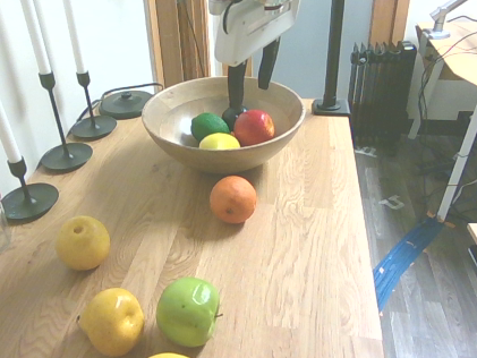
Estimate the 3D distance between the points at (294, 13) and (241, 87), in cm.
15.9
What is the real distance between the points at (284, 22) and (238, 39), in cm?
14.6
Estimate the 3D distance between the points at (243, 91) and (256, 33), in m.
0.097
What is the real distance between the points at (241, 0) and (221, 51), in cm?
7.4
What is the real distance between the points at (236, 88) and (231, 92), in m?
0.014
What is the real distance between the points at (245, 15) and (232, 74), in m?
0.111
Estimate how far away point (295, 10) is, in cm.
73.4
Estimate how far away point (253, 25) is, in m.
0.638
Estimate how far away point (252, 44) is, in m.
0.653
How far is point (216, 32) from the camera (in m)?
0.620
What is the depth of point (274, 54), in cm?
75.6
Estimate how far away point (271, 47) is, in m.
0.741
